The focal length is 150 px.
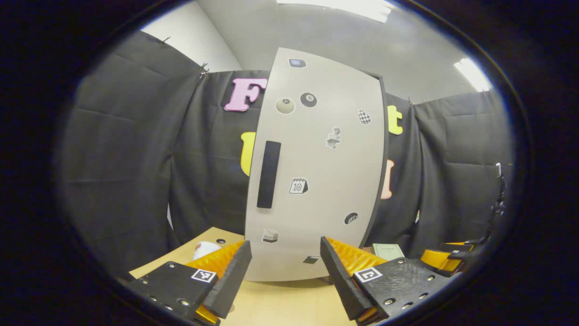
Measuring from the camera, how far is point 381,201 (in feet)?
2.87

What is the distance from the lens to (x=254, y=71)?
0.95m

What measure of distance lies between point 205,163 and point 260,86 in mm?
728

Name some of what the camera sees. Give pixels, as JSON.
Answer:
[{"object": "black vertical handle", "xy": [268, 175]}]

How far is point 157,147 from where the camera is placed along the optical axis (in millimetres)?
696

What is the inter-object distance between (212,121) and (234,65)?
2.12m

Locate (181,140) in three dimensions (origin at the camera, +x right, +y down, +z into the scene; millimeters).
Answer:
(-787, -191, 893)

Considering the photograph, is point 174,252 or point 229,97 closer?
point 174,252

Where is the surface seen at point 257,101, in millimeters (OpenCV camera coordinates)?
(-213, -473, 935)

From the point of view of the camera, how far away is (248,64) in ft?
7.78

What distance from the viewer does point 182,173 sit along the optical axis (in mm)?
889

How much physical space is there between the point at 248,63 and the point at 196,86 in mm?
2086

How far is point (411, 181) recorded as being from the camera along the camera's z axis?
867 millimetres

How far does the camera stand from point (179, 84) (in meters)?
0.78

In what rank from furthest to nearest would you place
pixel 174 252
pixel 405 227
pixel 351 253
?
pixel 405 227 → pixel 174 252 → pixel 351 253

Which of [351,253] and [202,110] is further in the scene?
[202,110]

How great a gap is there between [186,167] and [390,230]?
1.56 m

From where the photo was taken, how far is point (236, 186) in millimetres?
900
